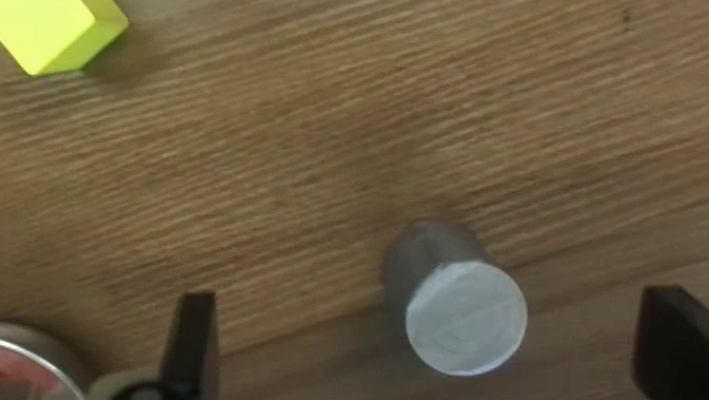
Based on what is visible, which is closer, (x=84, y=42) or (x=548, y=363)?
(x=84, y=42)

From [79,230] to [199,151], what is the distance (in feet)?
0.204

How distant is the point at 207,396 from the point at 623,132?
248 mm

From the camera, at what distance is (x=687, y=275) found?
0.342 meters

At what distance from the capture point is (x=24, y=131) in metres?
0.312

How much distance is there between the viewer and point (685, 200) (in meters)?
0.336

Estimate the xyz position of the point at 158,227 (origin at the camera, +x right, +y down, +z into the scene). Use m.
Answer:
(-0.084, 0.012, 0.323)

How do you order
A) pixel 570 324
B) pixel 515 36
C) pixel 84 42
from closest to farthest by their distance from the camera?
pixel 84 42
pixel 515 36
pixel 570 324

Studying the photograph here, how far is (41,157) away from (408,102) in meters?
0.154

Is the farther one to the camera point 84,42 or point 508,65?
point 508,65

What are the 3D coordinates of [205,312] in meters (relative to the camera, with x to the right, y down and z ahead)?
(-0.028, 0.021, 0.142)

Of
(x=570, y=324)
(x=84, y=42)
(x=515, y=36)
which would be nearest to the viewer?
(x=84, y=42)

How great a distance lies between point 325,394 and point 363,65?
144mm

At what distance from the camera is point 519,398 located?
1.145ft

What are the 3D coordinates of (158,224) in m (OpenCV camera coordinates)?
(-0.083, 0.010, 0.323)

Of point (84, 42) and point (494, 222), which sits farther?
point (494, 222)

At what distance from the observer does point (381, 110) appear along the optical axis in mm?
320

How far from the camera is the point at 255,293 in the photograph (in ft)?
1.088

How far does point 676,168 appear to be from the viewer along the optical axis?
0.333 metres

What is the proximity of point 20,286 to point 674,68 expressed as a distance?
28.7 centimetres

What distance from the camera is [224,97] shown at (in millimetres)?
316

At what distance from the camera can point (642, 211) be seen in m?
0.336

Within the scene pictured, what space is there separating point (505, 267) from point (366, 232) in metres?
0.062
